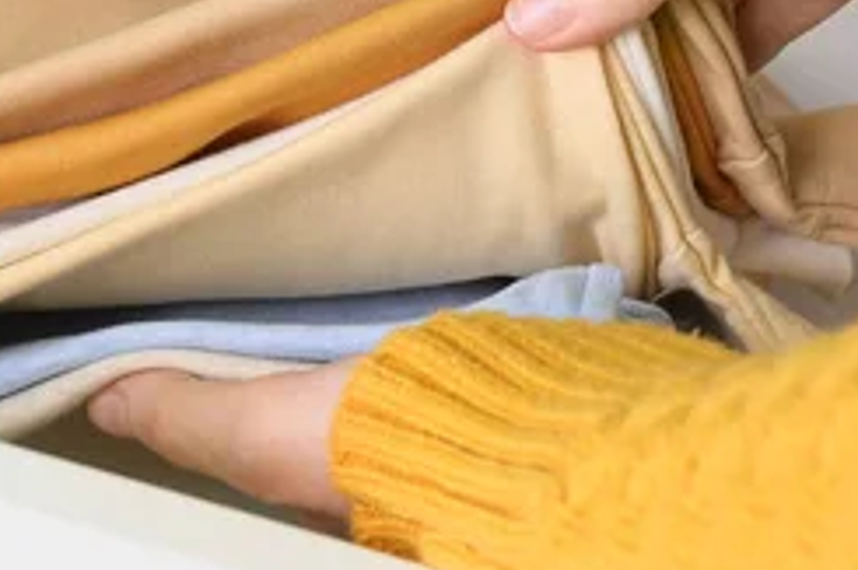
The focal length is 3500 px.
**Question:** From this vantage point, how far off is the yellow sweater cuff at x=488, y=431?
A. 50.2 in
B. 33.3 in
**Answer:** B. 33.3 in

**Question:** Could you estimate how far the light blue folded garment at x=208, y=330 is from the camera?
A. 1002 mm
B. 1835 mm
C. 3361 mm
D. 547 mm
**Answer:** A. 1002 mm

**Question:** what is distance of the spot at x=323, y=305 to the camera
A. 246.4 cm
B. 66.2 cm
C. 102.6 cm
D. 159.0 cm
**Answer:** C. 102.6 cm

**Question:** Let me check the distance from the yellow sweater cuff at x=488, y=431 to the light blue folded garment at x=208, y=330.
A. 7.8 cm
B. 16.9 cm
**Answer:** B. 16.9 cm

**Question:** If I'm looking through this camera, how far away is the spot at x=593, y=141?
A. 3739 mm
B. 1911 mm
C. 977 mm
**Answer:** C. 977 mm

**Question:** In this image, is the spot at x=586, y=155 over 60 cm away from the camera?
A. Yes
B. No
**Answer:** A. Yes

